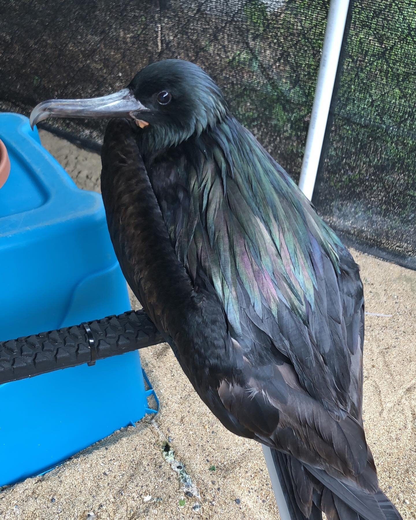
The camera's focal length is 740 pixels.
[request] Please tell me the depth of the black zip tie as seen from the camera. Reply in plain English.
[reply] Depth: 76 centimeters.
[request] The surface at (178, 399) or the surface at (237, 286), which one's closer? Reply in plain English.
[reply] The surface at (237, 286) sits closer.
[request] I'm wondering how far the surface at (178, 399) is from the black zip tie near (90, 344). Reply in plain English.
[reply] ~27 centimeters
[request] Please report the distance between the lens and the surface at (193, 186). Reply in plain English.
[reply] Roughly 77 centimeters from the viewpoint.
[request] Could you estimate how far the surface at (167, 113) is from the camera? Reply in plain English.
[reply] That's 79 centimeters.
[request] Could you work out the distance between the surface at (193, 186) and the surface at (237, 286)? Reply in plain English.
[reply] I get 12 centimeters.
